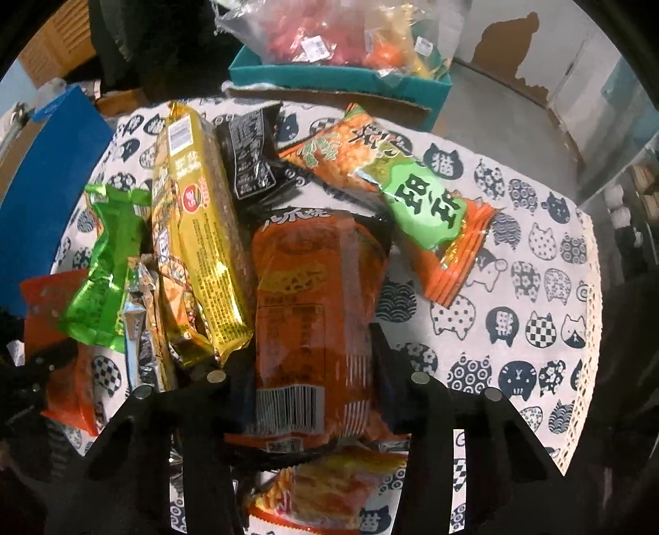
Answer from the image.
Q: Say the depth of the surface at (207, 214). Use meters.
A: 0.143
Q: How far back from the lens is the surface at (128, 297), in meters?
A: 0.129
Q: Let me know the depth of the surface at (311, 257). Use meters.
A: 0.114
Q: Please give distance of the surface at (311, 257) from the surface at (376, 127). Use meters.
A: 0.110
Q: Can you tell if the surface at (376, 127) is more than 0.4 m away from the camera? Write 1 for yes and 0 for no.
A: 0
Q: What distance separates the surface at (468, 183) from the camera, in meters?
A: 0.190
Q: Tell me the distance from the camera to the surface at (476, 314). Use meters.
A: 0.173
Q: What's the as-the-crow-flies distance from the surface at (476, 314) to the surface at (468, 183), in meters?
A: 0.113
